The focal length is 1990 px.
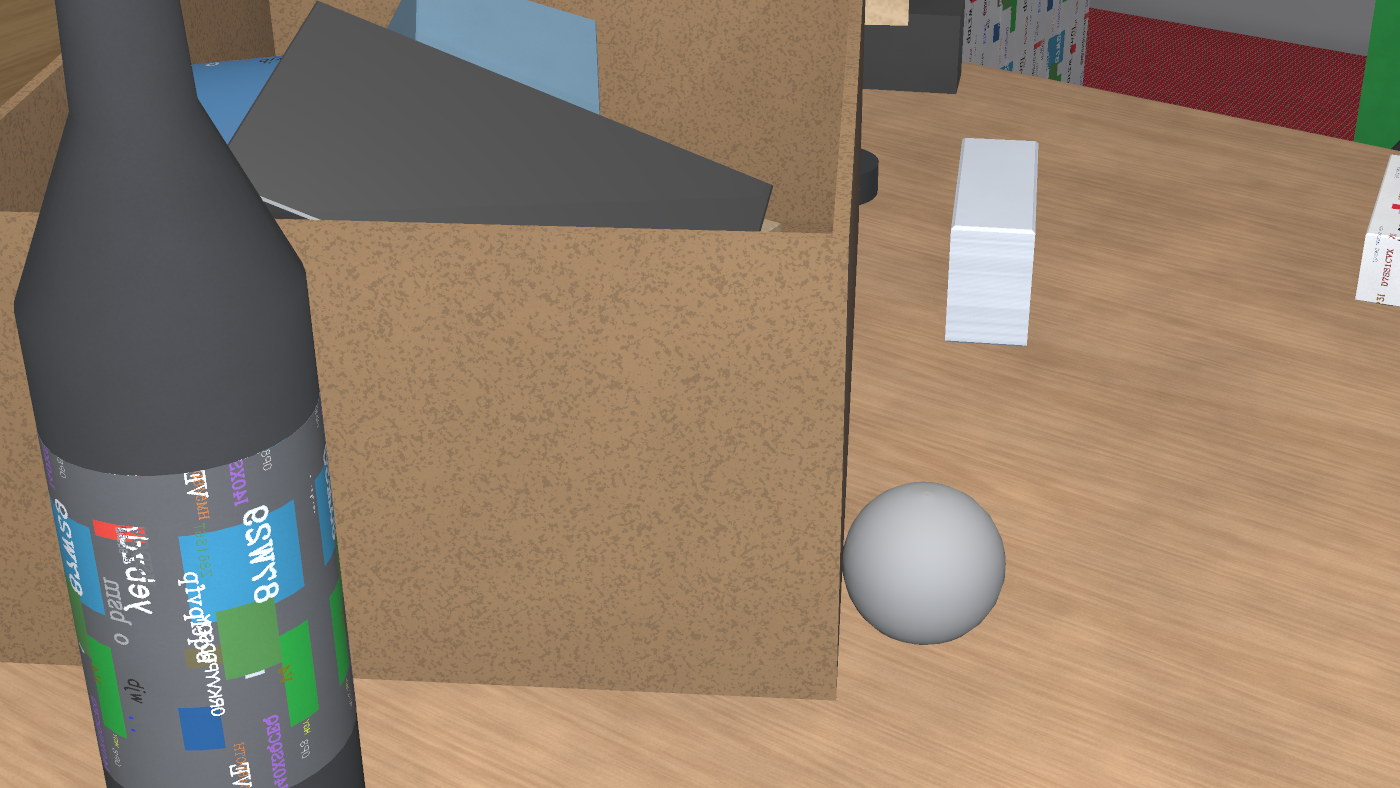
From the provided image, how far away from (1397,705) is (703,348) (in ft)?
0.876

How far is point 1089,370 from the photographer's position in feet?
2.891

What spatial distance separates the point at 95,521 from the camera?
527 mm

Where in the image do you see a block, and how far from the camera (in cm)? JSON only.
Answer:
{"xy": [992, 243], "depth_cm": 87.9}

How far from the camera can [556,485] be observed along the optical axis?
0.643 metres

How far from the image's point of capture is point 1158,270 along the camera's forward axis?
3.187ft

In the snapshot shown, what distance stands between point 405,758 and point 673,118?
1.451 ft

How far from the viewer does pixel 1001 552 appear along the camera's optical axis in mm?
684

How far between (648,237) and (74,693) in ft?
0.861

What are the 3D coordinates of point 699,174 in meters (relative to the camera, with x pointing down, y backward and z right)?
(-0.078, -0.708, 0.000)

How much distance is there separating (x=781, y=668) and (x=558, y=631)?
76 millimetres

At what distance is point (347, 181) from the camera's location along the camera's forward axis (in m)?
0.646

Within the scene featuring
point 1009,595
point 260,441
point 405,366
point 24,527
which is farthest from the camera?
point 1009,595

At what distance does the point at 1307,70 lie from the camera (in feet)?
12.597

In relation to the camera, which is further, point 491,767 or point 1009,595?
point 1009,595

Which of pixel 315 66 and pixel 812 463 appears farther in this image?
pixel 315 66

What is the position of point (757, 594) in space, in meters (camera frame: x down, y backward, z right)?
(0.066, -0.656, 0.019)

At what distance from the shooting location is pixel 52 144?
734 millimetres
